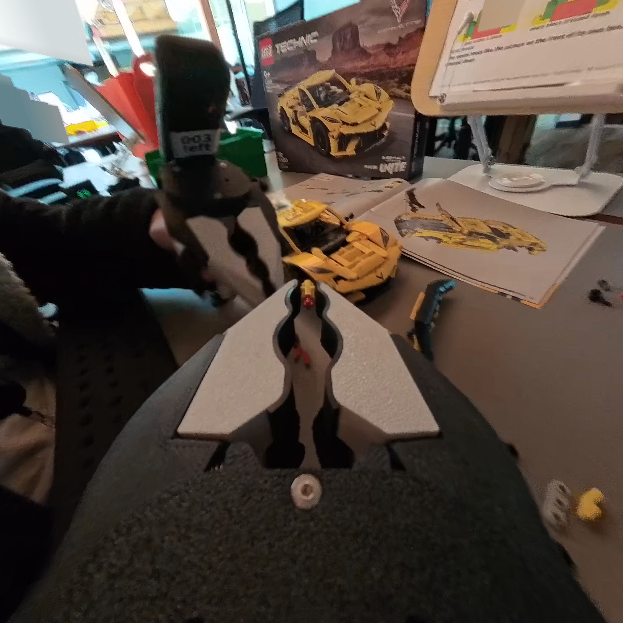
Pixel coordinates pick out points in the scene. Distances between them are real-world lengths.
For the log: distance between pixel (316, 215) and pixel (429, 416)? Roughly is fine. 12 inches.
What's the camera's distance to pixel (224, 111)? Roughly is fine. 8 inches.
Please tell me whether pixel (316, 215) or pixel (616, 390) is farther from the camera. Pixel (316, 215).
